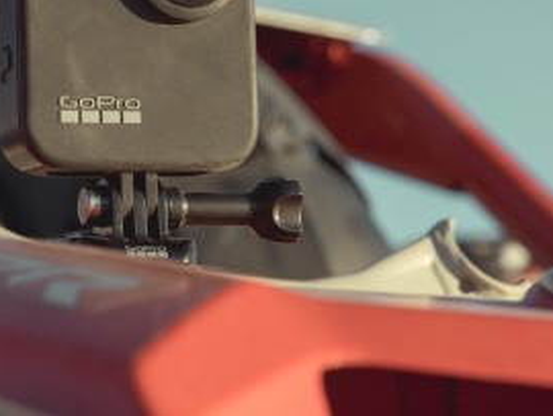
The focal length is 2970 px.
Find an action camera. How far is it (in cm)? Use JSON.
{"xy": [125, 39], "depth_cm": 73.8}
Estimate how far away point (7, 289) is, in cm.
60.7
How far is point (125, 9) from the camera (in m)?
0.74
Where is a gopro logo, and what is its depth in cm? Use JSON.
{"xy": [99, 109], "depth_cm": 72.9}
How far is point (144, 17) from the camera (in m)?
0.74
